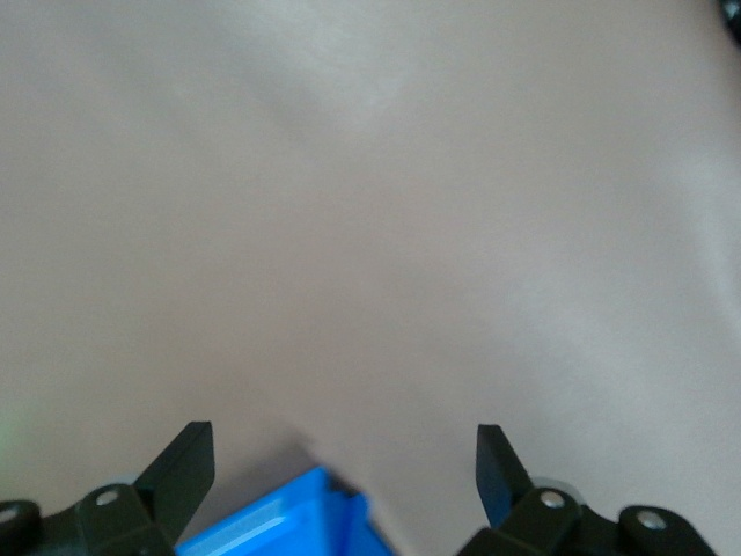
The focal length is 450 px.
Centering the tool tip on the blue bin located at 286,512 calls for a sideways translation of 8 cm to the left.
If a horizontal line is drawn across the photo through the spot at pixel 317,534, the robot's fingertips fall above it.
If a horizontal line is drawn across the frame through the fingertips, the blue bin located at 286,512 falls below it.
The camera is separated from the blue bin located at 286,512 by 45 cm.
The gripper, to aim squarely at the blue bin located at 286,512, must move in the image down.
